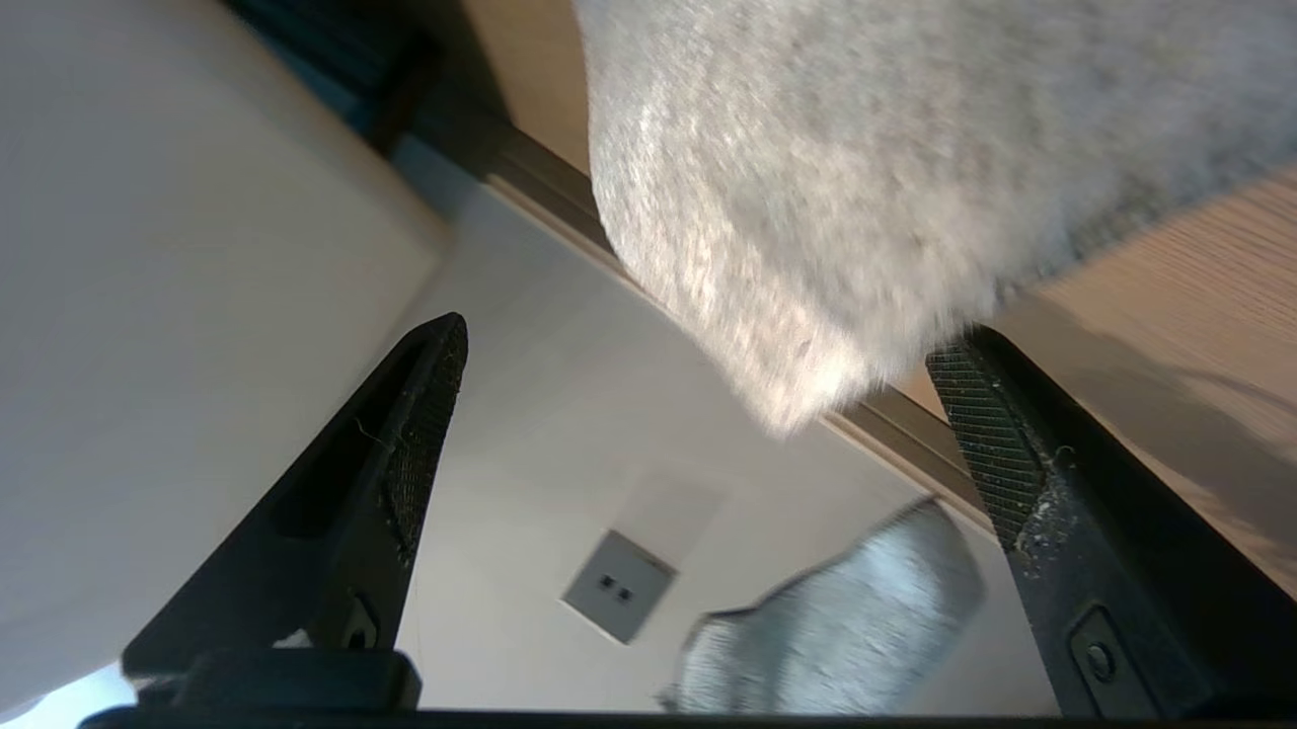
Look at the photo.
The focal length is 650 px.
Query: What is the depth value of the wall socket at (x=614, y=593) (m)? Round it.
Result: The wall socket at (x=614, y=593) has a depth from the camera of 0.70 m.
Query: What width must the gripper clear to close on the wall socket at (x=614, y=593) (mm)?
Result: The wall socket at (x=614, y=593) is approximately 85 mm in width.
